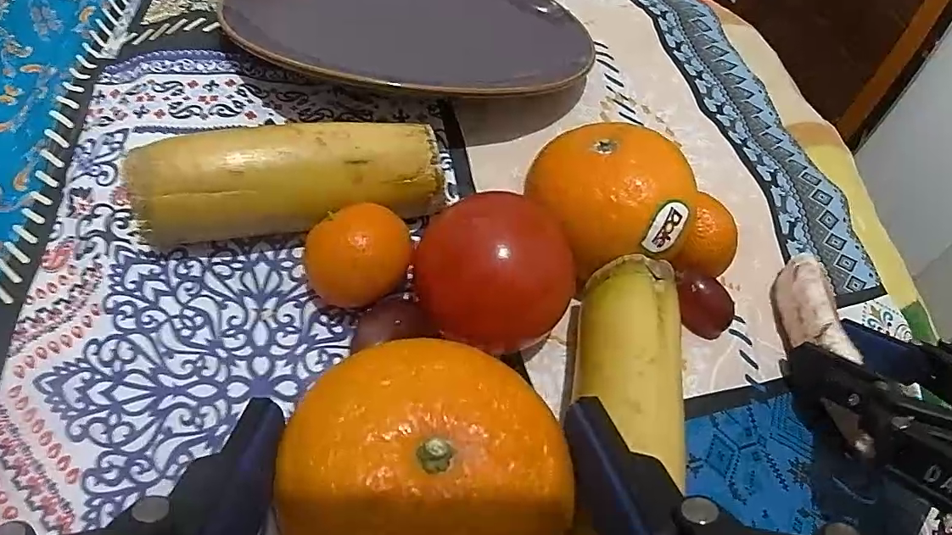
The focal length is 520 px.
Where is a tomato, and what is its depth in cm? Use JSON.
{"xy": [495, 268], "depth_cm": 14.3}
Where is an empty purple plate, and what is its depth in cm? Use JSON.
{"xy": [405, 22], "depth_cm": 26.6}
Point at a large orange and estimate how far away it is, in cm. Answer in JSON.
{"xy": [423, 482], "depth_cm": 9.1}
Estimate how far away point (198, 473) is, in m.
0.082
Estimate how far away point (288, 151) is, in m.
0.159
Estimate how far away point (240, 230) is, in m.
0.163
